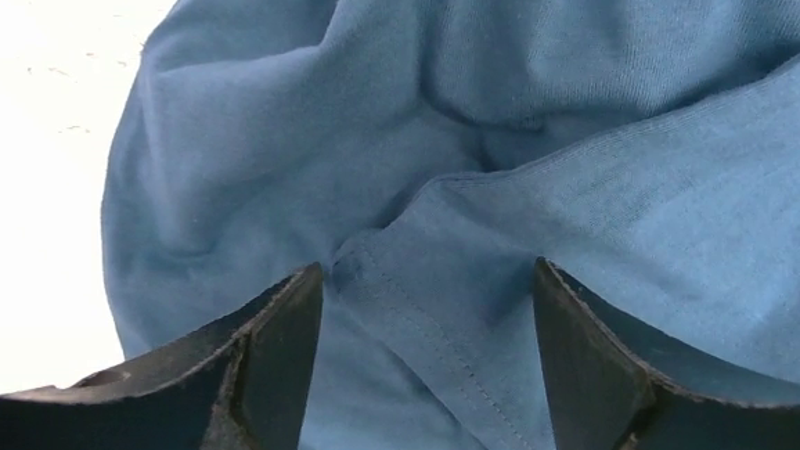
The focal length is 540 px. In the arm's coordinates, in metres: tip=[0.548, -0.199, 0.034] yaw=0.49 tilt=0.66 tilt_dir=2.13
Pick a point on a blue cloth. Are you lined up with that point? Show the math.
Blue cloth: pixel (438, 81)
Spot straight below the gripper: (425, 274)
Offset right in the picture ~ 0.004 m
Offset up in the picture ~ 0.051 m
Picture right, in the arm's axes = (cos(yaw), sin(yaw)) = (cos(0.49), sin(0.49)) = (0.882, 0.471)
Picture up, in the arm's axes = (-sin(yaw), cos(yaw)) = (-0.471, 0.882)
Move = offset right * picture right + offset up * picture up = 0.004 * (0.882, 0.471) + 0.051 * (-0.471, 0.882) = (-0.020, 0.047) m
Goal = tip + move = (0.548, -0.199) + (-0.020, 0.047) = (0.528, -0.152) m
Length of the move = sqrt((-0.020)**2 + 0.047**2) = 0.051 m
Lined up (within 0.02 m)? 0.051 >= 0.02, so no
